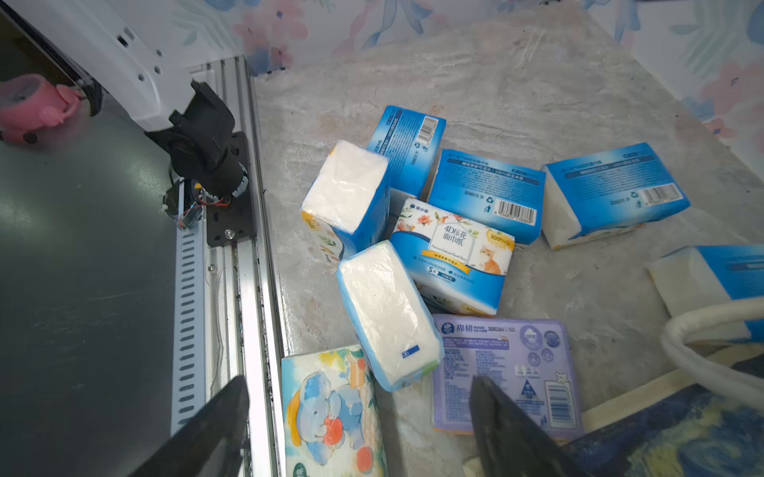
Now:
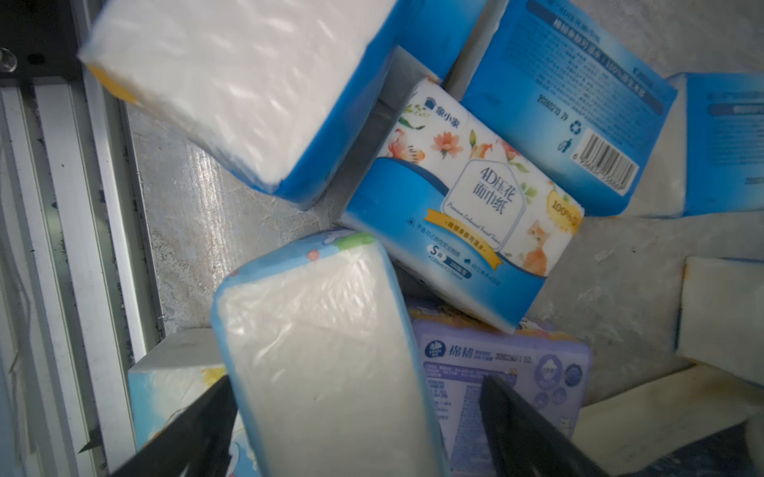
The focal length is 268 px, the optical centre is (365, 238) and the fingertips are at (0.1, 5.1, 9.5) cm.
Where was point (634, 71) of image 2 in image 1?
[513, 170]
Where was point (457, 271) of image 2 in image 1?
[446, 278]
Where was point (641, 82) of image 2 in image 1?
[519, 174]
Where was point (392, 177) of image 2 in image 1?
[402, 239]
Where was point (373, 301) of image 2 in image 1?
[391, 262]
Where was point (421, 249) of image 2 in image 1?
[423, 270]
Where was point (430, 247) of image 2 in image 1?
[428, 268]
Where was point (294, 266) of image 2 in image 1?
[362, 253]
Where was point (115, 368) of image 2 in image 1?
[261, 376]
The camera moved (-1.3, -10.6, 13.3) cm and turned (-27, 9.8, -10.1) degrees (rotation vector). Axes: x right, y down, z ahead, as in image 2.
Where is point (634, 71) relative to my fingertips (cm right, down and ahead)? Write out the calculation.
In image 1: (513, 170)
Lens distortion: small
With the camera's turn undone = (513, 170) rotated by (27, -9.8, 10.1) degrees = (507, 50)
Shift in x = 507 - 634 = -127 px
Pixels from centre = 507 - 365 = 142 px
Depth = (focal length * move right - pixels from centre * move ahead) / shift = (268 * (-1.3) - 142 * 13.3) / (-127) = (-348.4 - 1888.6) / (-127) = -2237 / (-127) = 17.6 cm
Right of the camera ~ 17.8 cm
Down from the camera ~ -10.3 cm
From the fingertips = (right, down, depth) - fingertips = (17.8, -10.3, 17.6) - (0.1, 5.1, 9.5) = (17.7, -15.4, 8.1) cm
Would the fingertips close on that exact spot? no
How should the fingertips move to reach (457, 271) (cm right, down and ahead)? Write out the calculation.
In image 1: (446, 278)
Lens distortion: small
With the camera's turn undone = (446, 278) rotated by (27, -9.8, 10.1) degrees = (402, 159)
Shift in y = 159 - 271 = -112 px
Pixels from centre = 159 - 238 = -79 px
Depth = (focal length * move down - pixels from centre * move ahead) / shift = (268 * (-10.6) - (-79) * 13.3) / (-112) = (-2840.8 - (-1050.7)) / (-112) = -1790.1 / (-112) = 16.0 cm
Right of the camera ~ 5.5 cm
Down from the camera ~ 1.8 cm
From the fingertips = (right, down, depth) - fingertips = (5.5, 1.8, 16.0) - (0.1, 5.1, 9.5) = (5.4, -3.3, 6.5) cm
Would the fingertips close on that exact spot? no
